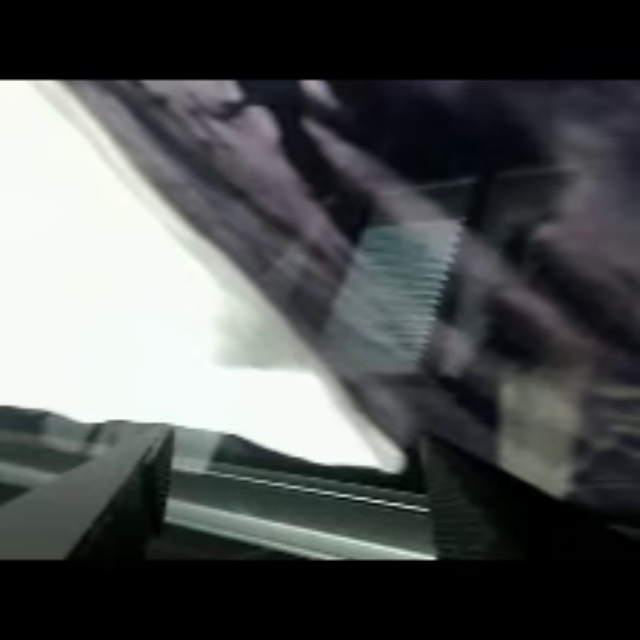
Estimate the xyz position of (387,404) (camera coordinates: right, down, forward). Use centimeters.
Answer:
(3.1, 1.4, 19.2)

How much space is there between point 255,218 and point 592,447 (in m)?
0.104

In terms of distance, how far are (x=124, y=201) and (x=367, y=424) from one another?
100 mm

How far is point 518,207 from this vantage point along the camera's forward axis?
0.118 m

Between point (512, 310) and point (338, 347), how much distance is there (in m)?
0.051

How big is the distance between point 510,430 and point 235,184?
0.324 feet

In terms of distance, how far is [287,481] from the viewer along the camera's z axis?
0.895ft

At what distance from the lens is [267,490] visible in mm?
288

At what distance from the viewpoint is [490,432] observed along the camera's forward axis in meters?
0.183

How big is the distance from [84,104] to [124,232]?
38mm

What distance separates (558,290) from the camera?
13.0 cm

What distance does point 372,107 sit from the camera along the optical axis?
0.113 meters

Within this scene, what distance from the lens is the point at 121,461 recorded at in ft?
0.329

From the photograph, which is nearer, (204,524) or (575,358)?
(575,358)

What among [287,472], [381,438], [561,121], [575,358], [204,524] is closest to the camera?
[561,121]

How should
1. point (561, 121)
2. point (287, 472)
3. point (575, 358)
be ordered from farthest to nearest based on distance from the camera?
1. point (287, 472)
2. point (575, 358)
3. point (561, 121)

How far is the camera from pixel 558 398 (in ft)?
0.520

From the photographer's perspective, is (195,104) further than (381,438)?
No

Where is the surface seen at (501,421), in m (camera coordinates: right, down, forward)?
(0.060, 0.018, 0.176)

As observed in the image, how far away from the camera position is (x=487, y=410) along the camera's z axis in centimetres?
17.4

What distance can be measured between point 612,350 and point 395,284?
0.155 ft

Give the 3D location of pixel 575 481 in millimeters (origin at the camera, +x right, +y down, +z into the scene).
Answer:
(84, 36, 186)
